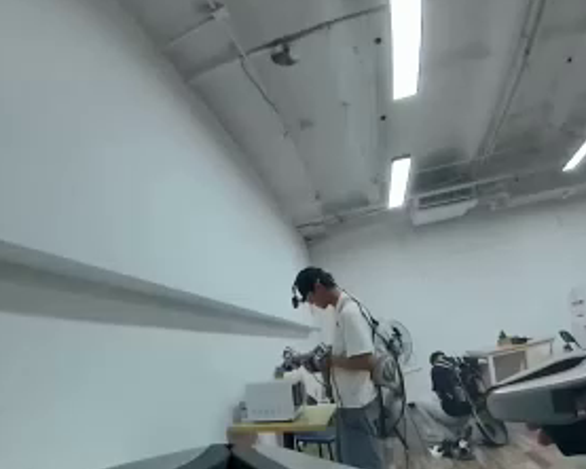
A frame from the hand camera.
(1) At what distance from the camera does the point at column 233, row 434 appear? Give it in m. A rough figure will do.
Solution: ~1.79 metres
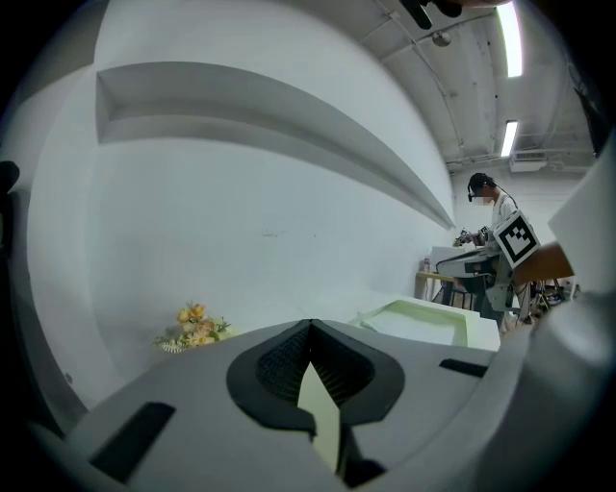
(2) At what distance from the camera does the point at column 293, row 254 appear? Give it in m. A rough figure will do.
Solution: ~0.50 metres
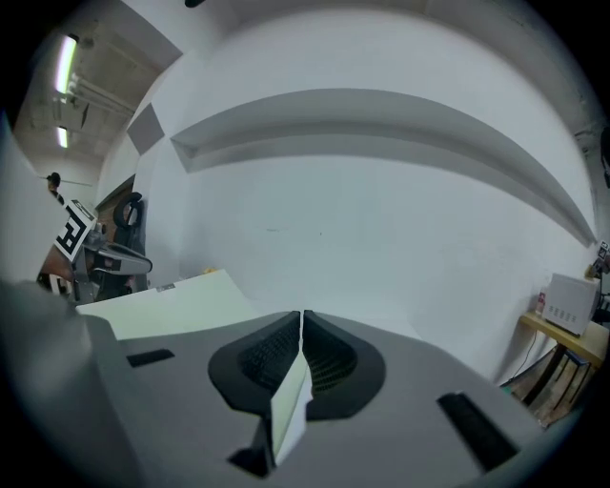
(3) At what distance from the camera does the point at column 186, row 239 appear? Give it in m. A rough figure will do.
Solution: ~0.64 metres
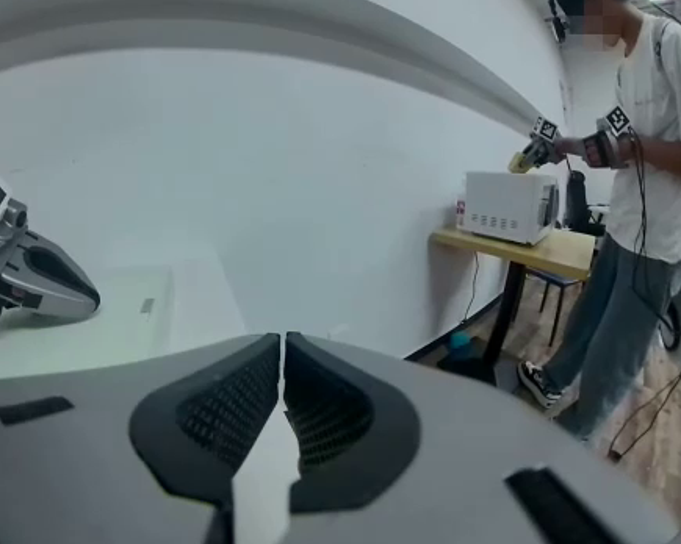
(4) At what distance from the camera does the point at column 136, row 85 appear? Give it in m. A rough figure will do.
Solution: ~0.32 metres
